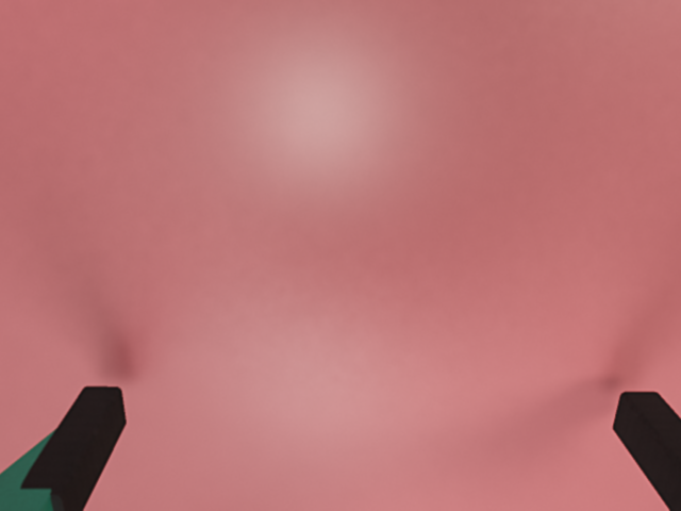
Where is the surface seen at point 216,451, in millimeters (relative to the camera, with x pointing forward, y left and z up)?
(138, 30, -47)

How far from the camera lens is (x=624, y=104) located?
108 mm

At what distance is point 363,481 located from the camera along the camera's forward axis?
142mm

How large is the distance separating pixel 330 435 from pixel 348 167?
0.212 ft

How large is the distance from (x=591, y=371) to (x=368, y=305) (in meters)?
0.05

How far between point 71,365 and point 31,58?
65 millimetres

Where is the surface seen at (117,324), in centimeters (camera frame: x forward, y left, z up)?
(12.4, 4.8, -1.5)

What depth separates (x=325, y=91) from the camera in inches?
4.16

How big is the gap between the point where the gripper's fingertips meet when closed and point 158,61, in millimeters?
80

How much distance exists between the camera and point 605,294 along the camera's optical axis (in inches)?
4.84

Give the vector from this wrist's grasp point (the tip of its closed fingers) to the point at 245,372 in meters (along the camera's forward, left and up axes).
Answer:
(0.006, 0.028, 0.006)

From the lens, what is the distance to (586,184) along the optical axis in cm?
11.4

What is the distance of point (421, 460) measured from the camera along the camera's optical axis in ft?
0.46

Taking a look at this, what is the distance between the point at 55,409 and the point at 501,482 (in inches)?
4.24

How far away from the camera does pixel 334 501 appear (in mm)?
145

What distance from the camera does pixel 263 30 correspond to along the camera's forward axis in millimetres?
101

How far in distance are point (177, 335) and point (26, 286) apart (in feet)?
0.11

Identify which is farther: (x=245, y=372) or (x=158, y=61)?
(x=245, y=372)

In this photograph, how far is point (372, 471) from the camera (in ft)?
0.46

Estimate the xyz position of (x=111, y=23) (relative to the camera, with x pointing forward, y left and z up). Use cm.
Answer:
(10.1, 4.0, 4.1)

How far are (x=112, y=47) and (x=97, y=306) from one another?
0.05 metres
